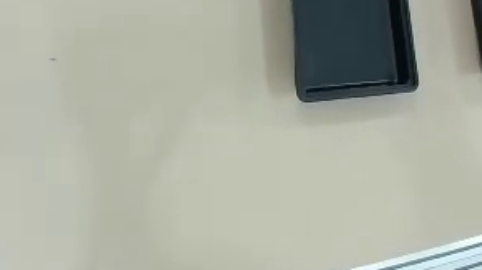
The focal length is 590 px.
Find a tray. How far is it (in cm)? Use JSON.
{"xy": [354, 41], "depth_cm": 64.5}
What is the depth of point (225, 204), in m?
0.61
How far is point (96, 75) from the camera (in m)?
0.58
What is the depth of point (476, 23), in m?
0.68
